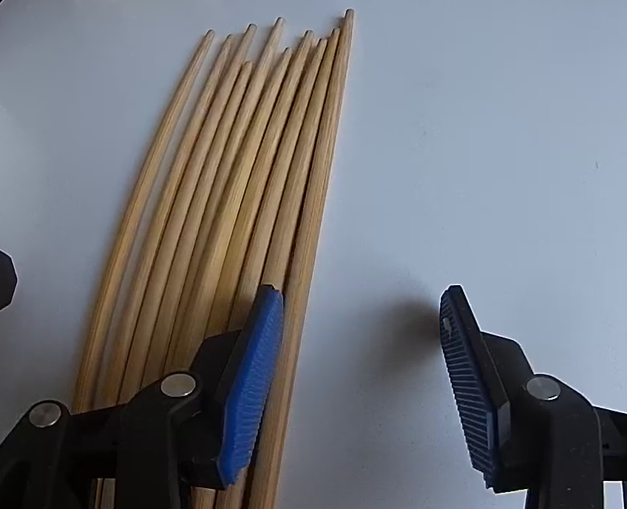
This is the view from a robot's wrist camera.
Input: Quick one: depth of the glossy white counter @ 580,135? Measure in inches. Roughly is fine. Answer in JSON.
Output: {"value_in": 6}
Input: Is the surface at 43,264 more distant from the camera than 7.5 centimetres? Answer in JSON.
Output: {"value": true}
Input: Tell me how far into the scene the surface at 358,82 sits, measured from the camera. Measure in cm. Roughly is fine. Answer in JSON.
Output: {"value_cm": 18}
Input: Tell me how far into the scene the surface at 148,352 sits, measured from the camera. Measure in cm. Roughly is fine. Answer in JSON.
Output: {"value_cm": 14}
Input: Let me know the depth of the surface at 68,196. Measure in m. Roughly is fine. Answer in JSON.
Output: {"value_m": 0.18}
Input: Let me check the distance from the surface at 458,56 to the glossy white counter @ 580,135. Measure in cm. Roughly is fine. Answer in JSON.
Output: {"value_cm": 6}
